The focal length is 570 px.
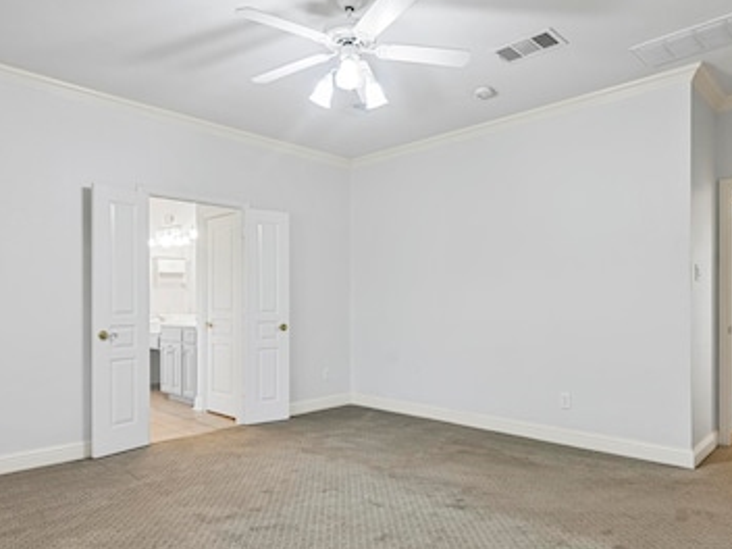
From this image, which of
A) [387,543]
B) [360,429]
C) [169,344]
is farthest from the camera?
[169,344]

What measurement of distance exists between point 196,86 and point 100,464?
293 centimetres

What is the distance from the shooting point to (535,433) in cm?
491

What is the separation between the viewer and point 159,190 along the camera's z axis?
495cm

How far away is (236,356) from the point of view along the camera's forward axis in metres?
5.73

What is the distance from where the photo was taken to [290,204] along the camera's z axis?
604 cm

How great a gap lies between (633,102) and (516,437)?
9.43ft

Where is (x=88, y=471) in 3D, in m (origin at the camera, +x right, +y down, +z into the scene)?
(-1.99, 1.42, 4.03)

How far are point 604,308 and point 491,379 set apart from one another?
123cm

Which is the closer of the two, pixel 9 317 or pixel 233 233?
pixel 9 317

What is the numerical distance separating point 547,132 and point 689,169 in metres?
1.19

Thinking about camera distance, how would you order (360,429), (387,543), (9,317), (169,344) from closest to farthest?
(387,543), (9,317), (360,429), (169,344)

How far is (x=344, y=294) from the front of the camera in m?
6.56

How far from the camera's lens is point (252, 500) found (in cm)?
346

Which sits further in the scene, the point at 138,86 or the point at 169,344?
the point at 169,344

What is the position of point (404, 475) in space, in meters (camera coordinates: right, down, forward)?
(0.27, 1.41, 3.95)

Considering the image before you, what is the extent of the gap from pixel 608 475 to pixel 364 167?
13.3ft

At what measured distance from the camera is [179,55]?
387 cm

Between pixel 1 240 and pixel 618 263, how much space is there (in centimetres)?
458

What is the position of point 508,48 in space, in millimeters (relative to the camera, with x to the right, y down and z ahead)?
(920, -1448, 3785)

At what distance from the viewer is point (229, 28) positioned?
3.50 meters

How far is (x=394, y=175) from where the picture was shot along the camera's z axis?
6204 mm

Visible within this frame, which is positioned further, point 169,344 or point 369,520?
point 169,344
